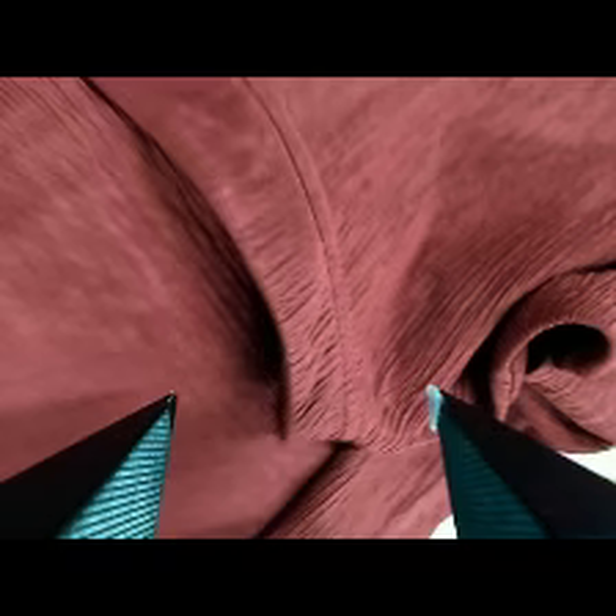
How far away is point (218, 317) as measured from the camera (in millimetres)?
203

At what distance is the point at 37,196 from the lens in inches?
6.60

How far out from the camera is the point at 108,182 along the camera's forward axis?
0.174m

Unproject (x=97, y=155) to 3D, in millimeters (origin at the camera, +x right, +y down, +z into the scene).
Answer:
(-49, -42, 171)

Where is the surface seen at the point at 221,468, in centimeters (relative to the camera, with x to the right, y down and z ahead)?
(-2.3, 5.1, 22.6)

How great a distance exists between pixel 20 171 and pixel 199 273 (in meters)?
0.056

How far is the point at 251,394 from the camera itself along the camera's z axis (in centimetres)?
22.0

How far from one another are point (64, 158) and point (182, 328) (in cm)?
6.0

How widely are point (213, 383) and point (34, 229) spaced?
7.3 cm

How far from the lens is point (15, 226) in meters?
0.168

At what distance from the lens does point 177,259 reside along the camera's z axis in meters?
0.190

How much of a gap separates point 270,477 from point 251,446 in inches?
0.68

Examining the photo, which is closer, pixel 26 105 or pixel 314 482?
pixel 26 105

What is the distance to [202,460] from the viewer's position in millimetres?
221

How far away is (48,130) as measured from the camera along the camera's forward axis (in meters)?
0.163

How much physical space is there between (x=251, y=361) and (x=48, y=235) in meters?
0.075

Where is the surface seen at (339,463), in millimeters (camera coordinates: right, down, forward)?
(20, 54, 248)

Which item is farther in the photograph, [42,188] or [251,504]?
[251,504]

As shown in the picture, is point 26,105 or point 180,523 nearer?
point 26,105

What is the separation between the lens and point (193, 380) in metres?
0.208

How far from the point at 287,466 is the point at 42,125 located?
0.141m
